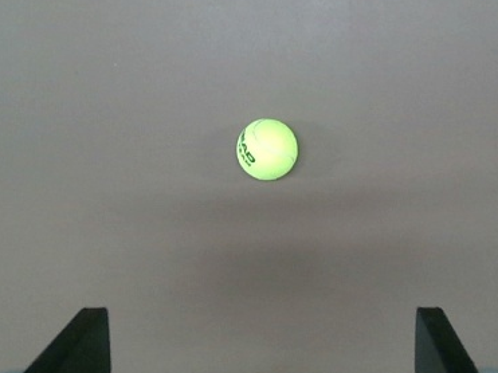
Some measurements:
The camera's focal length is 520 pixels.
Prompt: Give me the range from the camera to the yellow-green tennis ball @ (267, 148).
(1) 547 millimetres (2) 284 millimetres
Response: 1

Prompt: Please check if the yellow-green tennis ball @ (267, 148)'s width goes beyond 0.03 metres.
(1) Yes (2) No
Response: 1

